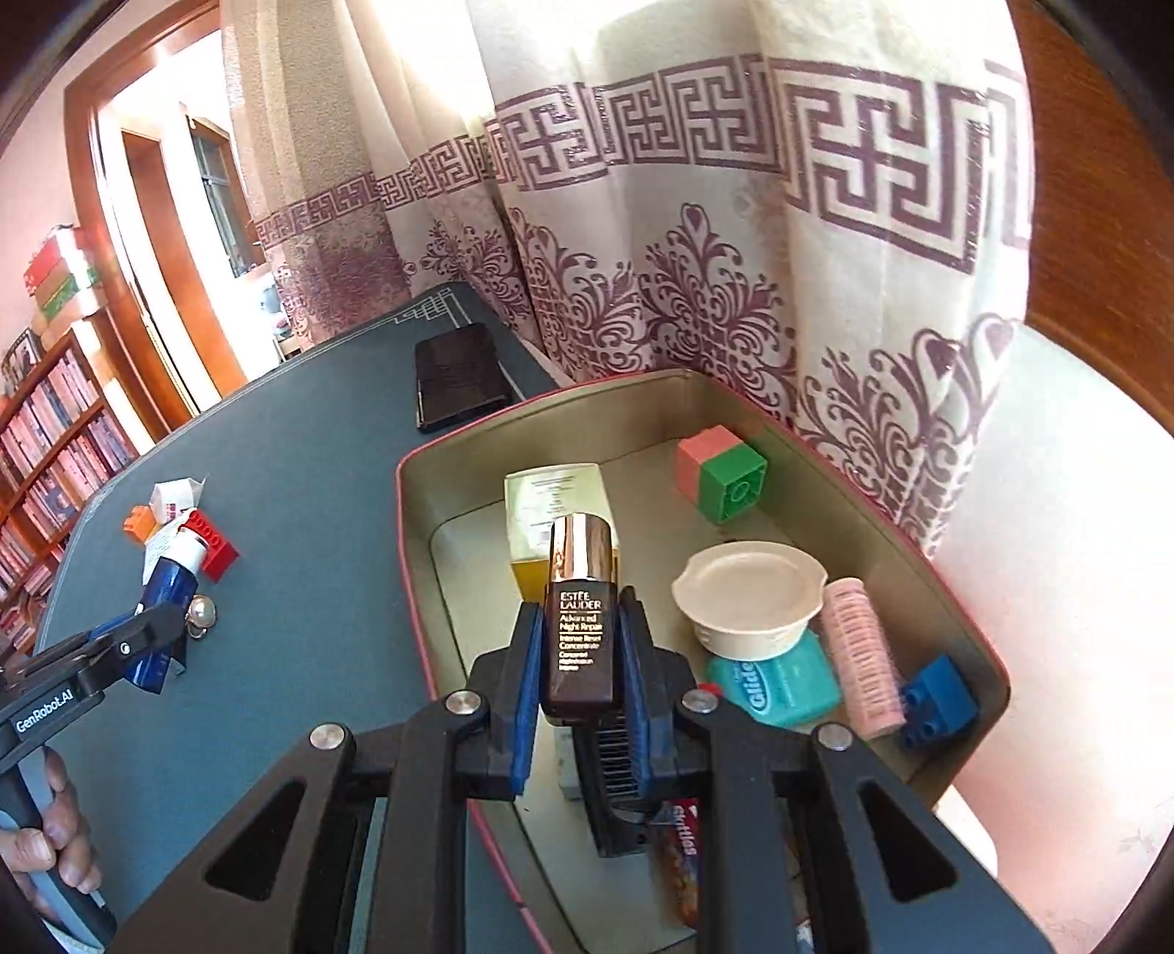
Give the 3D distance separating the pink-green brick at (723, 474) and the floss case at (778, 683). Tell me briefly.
Somewhere around 10.6 cm.
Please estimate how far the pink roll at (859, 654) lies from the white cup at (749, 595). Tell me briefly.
That's roughly 5.5 cm.
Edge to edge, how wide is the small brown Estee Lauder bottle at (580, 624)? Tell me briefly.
Close to 1.8 cm.
